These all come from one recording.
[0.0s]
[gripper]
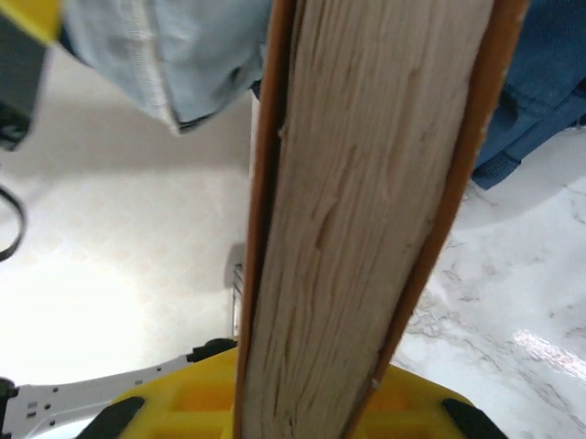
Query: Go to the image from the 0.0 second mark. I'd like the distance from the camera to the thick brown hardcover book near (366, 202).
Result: 46 mm
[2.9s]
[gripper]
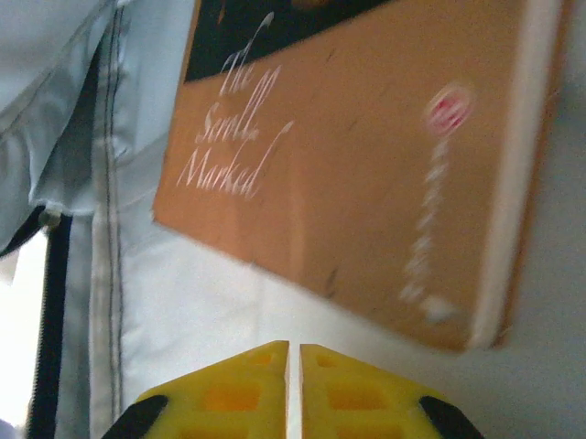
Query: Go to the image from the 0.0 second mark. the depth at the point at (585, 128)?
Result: 188 mm
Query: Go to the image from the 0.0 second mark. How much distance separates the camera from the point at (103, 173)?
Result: 639 mm
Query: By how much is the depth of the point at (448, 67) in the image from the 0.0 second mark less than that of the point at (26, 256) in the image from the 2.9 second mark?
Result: 333 mm
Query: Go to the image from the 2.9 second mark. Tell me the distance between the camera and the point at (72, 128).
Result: 209 mm
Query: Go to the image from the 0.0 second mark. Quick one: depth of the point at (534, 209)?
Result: 213 mm
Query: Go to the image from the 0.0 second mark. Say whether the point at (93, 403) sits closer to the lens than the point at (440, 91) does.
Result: No
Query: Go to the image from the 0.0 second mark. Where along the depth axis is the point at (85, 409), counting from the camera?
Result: 391 mm
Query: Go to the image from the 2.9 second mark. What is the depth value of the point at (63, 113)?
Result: 197 mm
